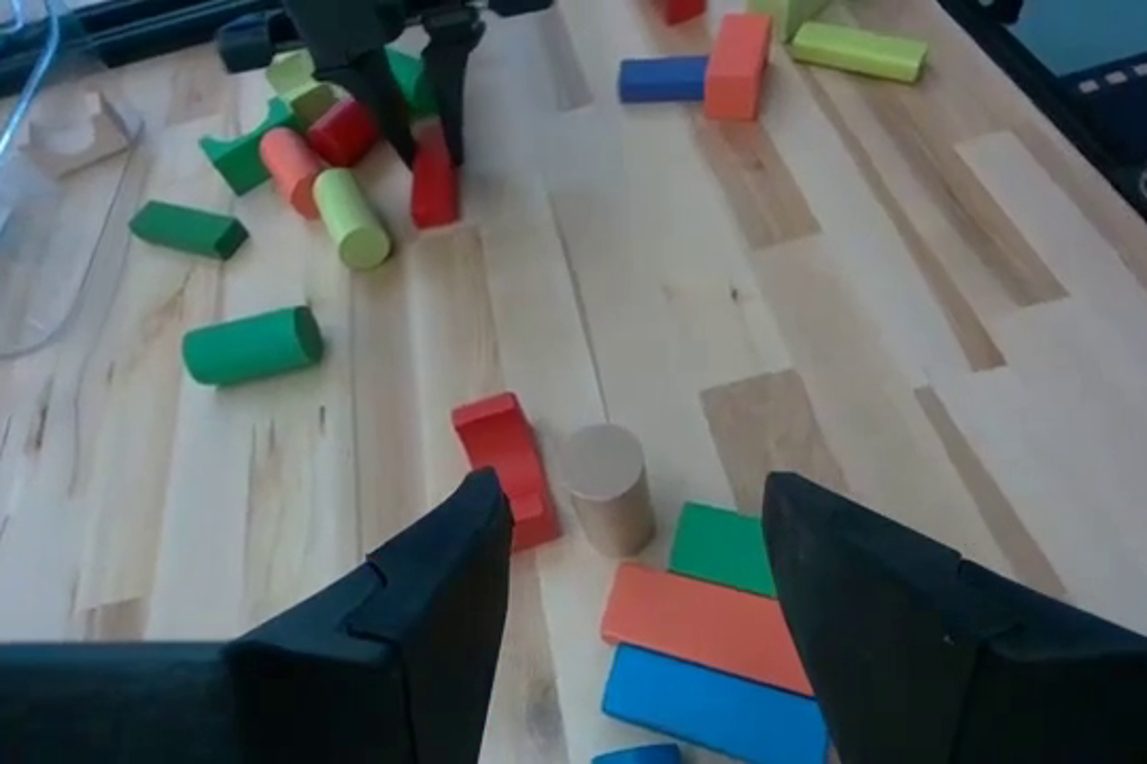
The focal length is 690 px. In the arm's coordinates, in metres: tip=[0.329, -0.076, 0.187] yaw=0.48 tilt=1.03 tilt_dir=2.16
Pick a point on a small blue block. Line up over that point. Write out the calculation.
Small blue block: at (729, 714)
Going straight down, the gripper lands at: (688, 732)
Gap right in the image ≈ 0.015 m
Gap up in the image ≈ 0.005 m
Image right, in the arm's axes = (cos(yaw), sin(yaw)) = (cos(0.48), sin(0.48)) = (0.887, 0.462)
Image up, in the arm's axes = (-sin(yaw), cos(yaw)) = (-0.462, 0.887)
Move = gap right × image right + gap up × image up = 0.015 × (0.887, 0.462) + 0.005 × (-0.462, 0.887) = (0.011, 0.011) m
Goal = tip + move = (0.329, -0.076) + (0.011, 0.011) = (0.340, -0.065) m
Length of the move = √(0.011² + 0.011²) = 0.016 m
Already lined up (within 0.02 m)? 0.016 < 0.02, so yes
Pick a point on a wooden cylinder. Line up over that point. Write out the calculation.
Wooden cylinder: at (602, 455)
Going straight down, the gripper lands at: (688, 732)
Gap right in the image ≈ -0.019 m
Gap up in the image ≈ 0.080 m
Image right, in the arm's axes = (cos(yaw), sin(yaw)) = (cos(0.48), sin(0.48)) = (0.887, 0.462)
Image up, in the arm's axes = (-sin(yaw), cos(yaw)) = (-0.462, 0.887)
Move = gap right × image right + gap up × image up = -0.019 × (0.887, 0.462) + 0.080 × (-0.462, 0.887) = (-0.054, 0.062) m
Goal = tip + move = (0.329, -0.076) + (-0.054, 0.062) = (0.275, -0.014) m
Length of the move = √((-0.054)² + 0.062²) = 0.082 m
Already lined up (within 0.02 m)? 0.082 ≥ 0.02, so no
